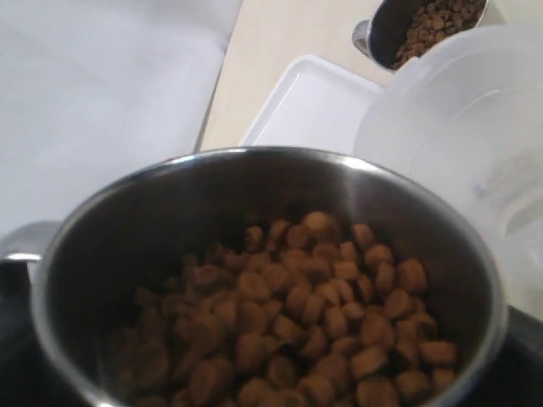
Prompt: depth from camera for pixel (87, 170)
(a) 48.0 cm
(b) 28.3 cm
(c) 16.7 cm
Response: a

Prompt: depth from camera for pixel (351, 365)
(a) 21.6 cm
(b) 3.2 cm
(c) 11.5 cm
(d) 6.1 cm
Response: d

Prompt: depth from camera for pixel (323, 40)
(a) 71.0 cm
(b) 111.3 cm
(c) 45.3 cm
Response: c

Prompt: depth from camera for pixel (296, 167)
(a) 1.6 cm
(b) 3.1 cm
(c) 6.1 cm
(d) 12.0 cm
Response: d

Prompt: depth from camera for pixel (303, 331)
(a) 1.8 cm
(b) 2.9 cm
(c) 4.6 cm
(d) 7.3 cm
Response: d

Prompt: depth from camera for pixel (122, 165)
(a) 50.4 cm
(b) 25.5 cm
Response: a

